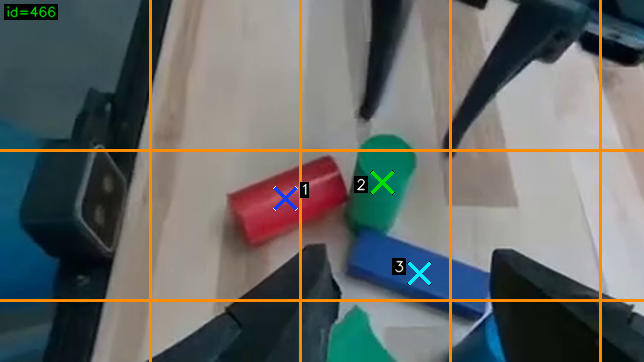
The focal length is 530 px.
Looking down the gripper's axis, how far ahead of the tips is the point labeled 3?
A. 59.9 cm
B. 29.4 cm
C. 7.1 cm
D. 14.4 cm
D.
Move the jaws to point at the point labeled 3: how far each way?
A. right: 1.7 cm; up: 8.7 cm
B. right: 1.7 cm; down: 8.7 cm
B.
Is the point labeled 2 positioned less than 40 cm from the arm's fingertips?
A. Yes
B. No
A.
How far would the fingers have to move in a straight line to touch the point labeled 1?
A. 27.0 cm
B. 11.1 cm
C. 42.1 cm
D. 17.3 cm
D.
